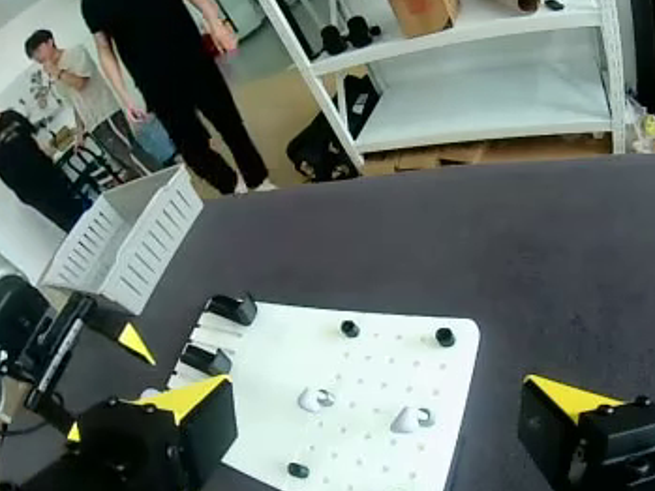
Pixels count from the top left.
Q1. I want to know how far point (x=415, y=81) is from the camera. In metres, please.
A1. 1.858 metres.

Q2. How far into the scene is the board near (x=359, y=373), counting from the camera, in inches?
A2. 11.5 inches.

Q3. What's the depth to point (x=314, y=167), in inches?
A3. 71.1 inches.

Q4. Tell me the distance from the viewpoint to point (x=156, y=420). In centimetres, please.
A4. 7.2 centimetres.

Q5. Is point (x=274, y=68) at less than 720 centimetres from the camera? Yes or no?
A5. Yes.

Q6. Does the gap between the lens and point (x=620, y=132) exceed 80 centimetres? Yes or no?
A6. Yes.

